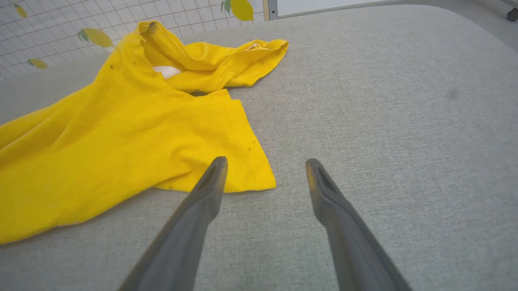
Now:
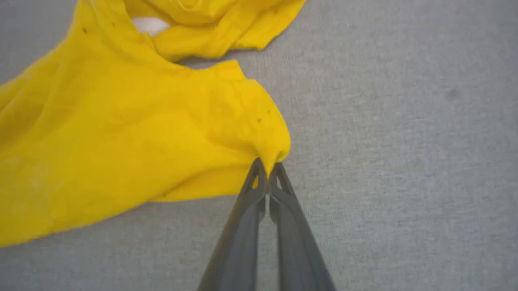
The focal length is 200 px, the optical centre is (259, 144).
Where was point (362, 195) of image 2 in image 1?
[339, 188]
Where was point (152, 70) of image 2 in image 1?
[166, 99]
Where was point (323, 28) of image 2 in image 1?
[297, 71]
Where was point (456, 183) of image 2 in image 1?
[422, 175]
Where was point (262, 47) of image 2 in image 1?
[251, 84]
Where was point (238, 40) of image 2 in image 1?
[232, 79]
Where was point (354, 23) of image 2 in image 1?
[321, 67]
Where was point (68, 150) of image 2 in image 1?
[89, 157]
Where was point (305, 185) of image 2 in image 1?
[288, 182]
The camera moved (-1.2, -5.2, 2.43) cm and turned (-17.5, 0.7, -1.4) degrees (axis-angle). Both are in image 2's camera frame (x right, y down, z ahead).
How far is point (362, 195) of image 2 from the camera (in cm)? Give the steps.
Same point in image 1: (339, 188)
Lens distortion: small
With the camera's turn undone = (339, 188) rotated by (17.5, -0.7, 1.4) degrees = (334, 128)
Parallax in y = 128 - 195 = -67 px
Pixels from centre = 128 - 144 = -16 px
Depth = (focal length · move down - pixels from centre · move ahead) / parallax = (200 · (-5.2) - (-16) · 2.43) / (-67) = (-1040 - (-38.88)) / (-67) = -1001.12 / (-67) = 14.9 cm
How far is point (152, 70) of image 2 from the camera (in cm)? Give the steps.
Same point in image 1: (166, 99)
Lens distortion: small
With the camera's turn undone = (166, 99) rotated by (17.5, -0.7, 1.4) degrees = (153, 24)
Parallax in y = 24 - 70 = -46 px
Pixels from centre = 24 - 144 = -120 px
Depth = (focal length · move down - pixels from centre · move ahead) / parallax = (200 · (-5.2) - (-120) · 2.43) / (-46) = (-1040 - (-291.6)) / (-46) = -748.4 / (-46) = 16.3 cm
